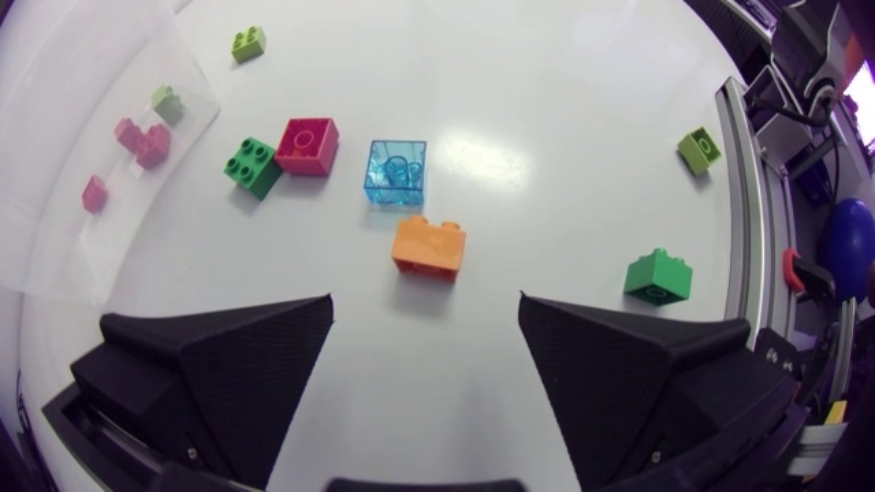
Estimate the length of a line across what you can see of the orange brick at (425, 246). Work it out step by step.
Physical span ~ 3.2 cm
Edges: (394, 240), (462, 254)
Span in pixels = sqrt((462 - 394)**2 + (254 - 240)**2) = 69 px
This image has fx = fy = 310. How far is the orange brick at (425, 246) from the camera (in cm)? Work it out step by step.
Distance from the camera = focal length * physical span / span in pixels = 310 * 3.2 / 69 = 14.4 cm
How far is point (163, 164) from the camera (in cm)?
19.0
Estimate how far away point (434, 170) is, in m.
0.190
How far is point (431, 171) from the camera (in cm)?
19.0
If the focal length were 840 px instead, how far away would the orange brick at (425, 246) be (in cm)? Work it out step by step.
Distance from the camera = focal length * physical span / span in pixels = 840 * 3.2 / 69 = 39.0 cm
